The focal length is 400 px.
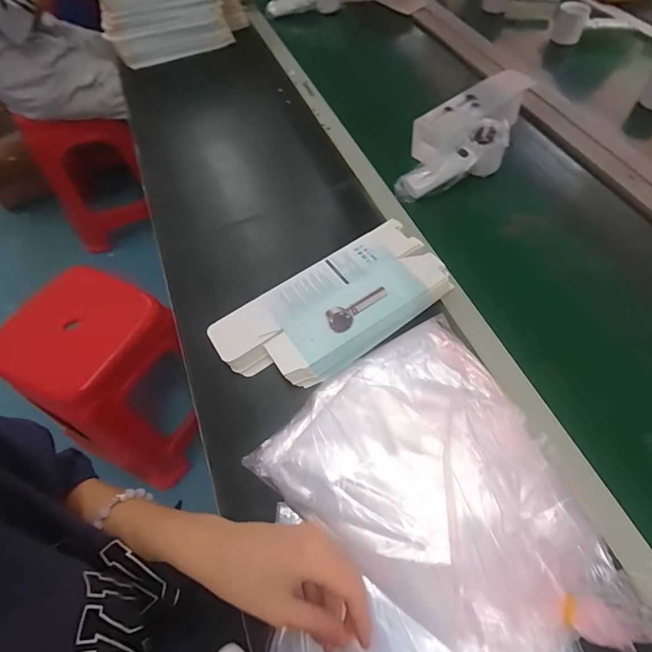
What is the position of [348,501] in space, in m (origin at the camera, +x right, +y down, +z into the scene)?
(0.021, 0.156, 0.353)

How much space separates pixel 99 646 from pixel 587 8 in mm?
1126

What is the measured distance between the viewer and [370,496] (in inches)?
13.77

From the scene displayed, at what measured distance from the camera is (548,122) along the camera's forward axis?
60.5cm

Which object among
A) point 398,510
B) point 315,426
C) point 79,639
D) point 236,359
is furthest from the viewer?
point 236,359

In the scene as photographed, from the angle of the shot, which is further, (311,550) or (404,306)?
(404,306)

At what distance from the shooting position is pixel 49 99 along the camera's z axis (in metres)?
1.091

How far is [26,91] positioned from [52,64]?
10.1cm

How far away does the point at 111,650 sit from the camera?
0.866 feet

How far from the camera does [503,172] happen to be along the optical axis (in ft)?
1.931

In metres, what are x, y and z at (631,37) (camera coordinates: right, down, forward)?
(0.627, -0.591, 0.788)

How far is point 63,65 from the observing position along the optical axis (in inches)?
41.33

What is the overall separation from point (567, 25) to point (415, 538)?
95.7cm

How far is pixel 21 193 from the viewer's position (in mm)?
1484

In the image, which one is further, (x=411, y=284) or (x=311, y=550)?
(x=411, y=284)

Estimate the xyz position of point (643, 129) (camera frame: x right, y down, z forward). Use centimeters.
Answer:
(57.0, -35.1, 68.5)

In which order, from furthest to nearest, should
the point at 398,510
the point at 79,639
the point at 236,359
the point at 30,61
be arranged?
1. the point at 30,61
2. the point at 236,359
3. the point at 398,510
4. the point at 79,639

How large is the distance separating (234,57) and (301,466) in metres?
0.792

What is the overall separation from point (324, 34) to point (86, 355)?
2.826 feet

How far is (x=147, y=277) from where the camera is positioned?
4.780ft

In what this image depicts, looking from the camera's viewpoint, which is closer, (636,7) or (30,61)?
(636,7)

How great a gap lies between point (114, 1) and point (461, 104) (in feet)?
2.022

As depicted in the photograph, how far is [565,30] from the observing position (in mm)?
763
